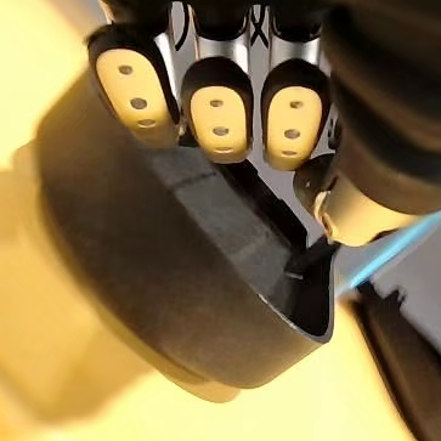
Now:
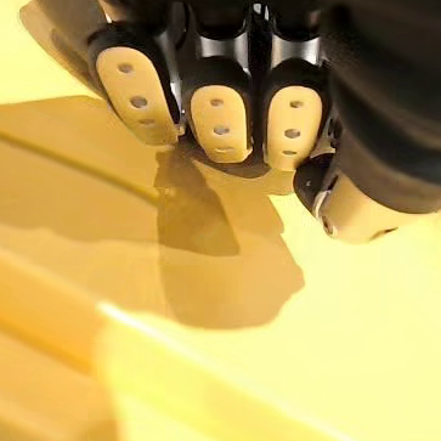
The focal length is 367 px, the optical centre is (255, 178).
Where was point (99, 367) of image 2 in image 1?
out of view
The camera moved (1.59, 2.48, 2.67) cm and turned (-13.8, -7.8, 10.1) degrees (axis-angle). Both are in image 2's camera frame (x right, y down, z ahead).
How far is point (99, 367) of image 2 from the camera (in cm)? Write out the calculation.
Match in image 1: out of view, so can't triangulate
Depth: about 7.2 cm
